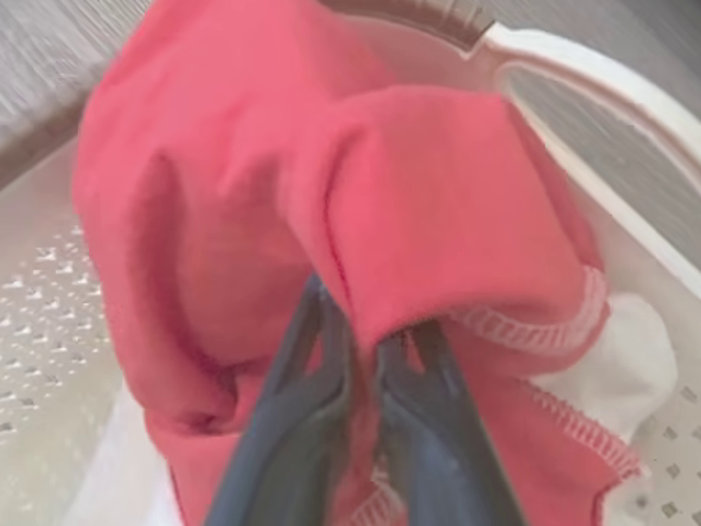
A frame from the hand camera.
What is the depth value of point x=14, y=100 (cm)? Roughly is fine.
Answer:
~33 centimetres
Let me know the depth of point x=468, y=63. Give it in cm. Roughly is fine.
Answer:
~17 centimetres
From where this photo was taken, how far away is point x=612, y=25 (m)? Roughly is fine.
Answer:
~0.38 metres
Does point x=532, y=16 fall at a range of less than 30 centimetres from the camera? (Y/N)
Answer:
N
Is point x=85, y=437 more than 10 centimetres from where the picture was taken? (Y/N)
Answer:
Y
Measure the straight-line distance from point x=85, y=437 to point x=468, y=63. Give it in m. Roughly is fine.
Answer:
~0.22 metres
